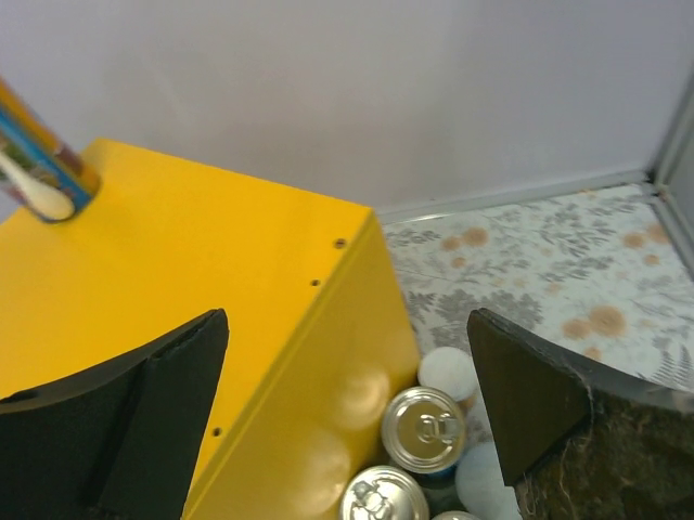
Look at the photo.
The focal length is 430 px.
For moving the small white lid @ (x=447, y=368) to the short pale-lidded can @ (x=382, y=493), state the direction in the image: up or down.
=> Down.
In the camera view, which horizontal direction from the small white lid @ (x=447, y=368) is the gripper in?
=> Left.
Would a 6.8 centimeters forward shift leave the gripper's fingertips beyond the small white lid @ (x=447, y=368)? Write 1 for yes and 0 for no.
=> 0
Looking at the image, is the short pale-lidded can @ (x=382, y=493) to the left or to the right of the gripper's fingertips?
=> Right.
